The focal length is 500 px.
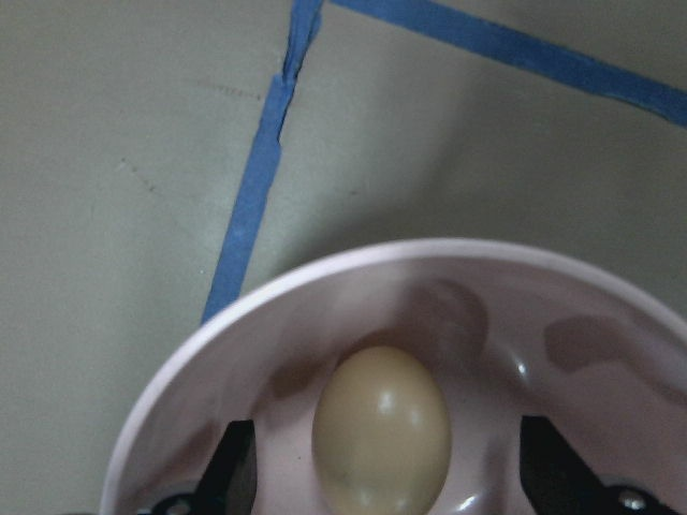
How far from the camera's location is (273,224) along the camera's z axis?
0.164 meters

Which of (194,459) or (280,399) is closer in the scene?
(194,459)

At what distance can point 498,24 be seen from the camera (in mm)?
151

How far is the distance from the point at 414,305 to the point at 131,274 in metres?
0.095

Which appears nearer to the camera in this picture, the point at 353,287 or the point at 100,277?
the point at 353,287

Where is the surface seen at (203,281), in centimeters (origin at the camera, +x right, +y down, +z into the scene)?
(-4.8, 0.7, 16.8)

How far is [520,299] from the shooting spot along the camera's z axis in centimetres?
13.5

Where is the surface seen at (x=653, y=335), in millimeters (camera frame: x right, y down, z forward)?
(64, 16, 103)

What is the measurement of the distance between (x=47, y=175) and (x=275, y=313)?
0.310 ft

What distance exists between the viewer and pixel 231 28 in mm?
152

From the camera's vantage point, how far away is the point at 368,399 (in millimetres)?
142

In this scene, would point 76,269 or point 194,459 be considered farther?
point 76,269

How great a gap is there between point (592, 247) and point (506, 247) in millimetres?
88

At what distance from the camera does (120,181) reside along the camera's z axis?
6.42 inches

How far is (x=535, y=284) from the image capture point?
4.56 inches

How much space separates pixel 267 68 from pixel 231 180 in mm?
37

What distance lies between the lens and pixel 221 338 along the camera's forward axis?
0.101 metres
